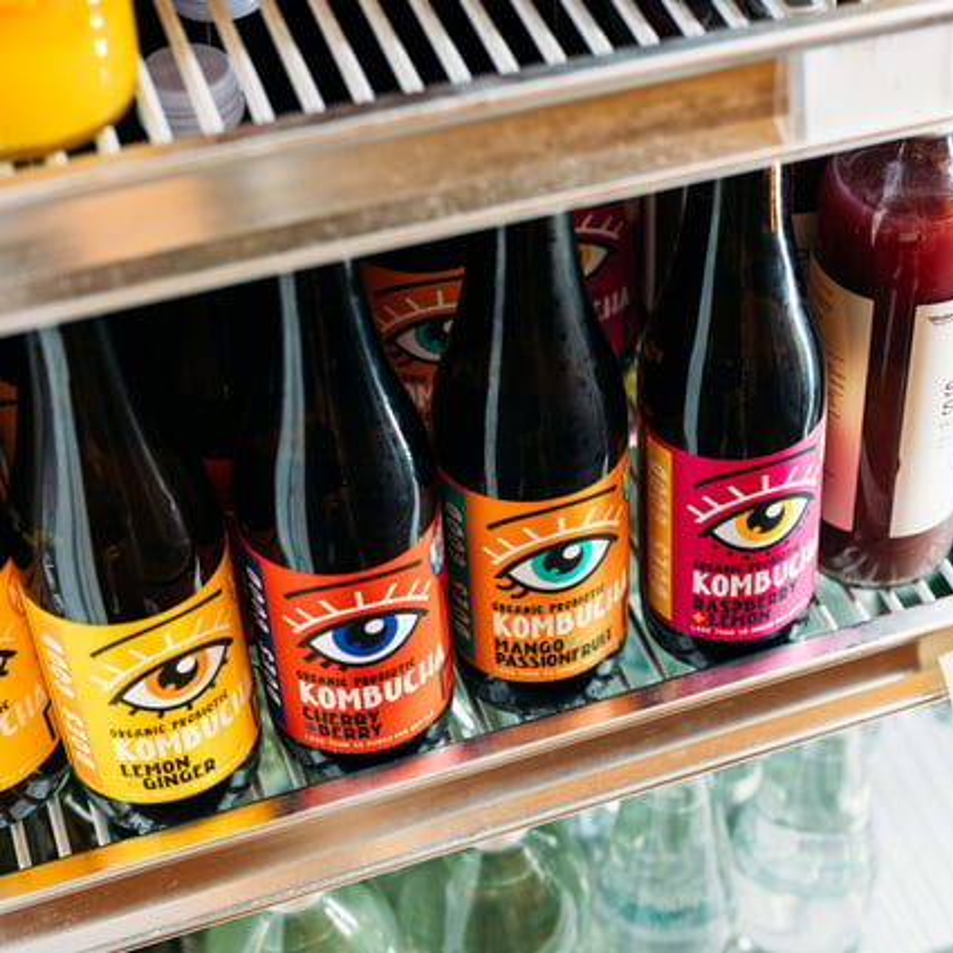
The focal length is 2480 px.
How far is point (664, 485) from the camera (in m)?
0.88
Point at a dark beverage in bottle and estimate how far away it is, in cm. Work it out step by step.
Pixel: (128, 595)
Edges: (61, 326), (187, 819)
Span in pixels = √((187 - 61)² + (819 - 326)²) = 509 px
True span ≈ 17.0 cm
Depth = focal length · true span / span in pixels = 2480 · 17.0 / 509 = 82.8 cm
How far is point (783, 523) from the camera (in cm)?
87.9
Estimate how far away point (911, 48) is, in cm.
72.6
